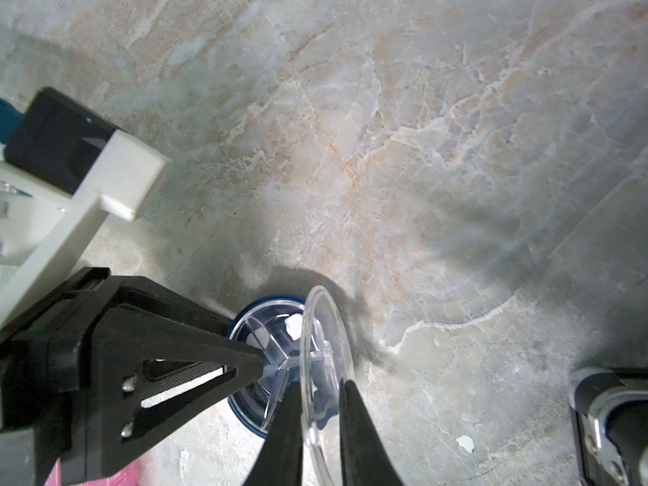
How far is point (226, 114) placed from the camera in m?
0.18

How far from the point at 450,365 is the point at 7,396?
181mm

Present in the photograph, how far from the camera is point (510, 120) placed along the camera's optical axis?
5.48 inches

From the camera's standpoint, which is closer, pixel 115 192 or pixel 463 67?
pixel 115 192

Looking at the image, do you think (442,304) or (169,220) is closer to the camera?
(442,304)

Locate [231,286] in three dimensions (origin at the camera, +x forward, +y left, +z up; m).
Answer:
(0.182, 0.063, -0.027)

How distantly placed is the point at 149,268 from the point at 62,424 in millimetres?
117

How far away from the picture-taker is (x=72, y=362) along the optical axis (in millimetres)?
95

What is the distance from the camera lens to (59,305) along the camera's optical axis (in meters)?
0.11

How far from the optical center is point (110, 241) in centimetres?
21.1

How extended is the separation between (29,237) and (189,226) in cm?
8.8

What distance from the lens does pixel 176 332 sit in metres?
0.12

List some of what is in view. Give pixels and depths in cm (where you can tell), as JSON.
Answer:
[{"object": "clear lid", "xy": [323, 320]}, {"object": "dark blue pillbox", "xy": [268, 300], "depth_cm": 16.4}]

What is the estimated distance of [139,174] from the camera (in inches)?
4.27

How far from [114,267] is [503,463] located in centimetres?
28.0

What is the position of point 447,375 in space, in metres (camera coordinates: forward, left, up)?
(0.149, -0.065, -0.066)

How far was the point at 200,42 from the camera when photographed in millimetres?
186

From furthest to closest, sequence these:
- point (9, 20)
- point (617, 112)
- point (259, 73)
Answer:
1. point (9, 20)
2. point (259, 73)
3. point (617, 112)
